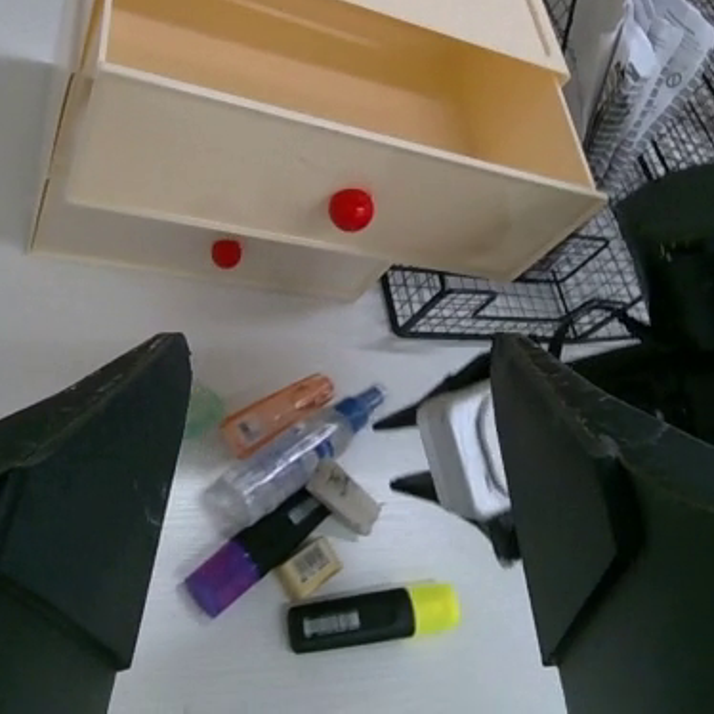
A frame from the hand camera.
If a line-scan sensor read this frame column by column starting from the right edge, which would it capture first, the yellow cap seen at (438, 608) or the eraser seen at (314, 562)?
the yellow cap
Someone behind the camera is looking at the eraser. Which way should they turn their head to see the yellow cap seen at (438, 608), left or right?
right
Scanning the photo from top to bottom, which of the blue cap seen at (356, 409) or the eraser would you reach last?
the eraser
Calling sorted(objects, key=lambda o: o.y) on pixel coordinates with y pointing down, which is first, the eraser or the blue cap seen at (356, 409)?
the blue cap
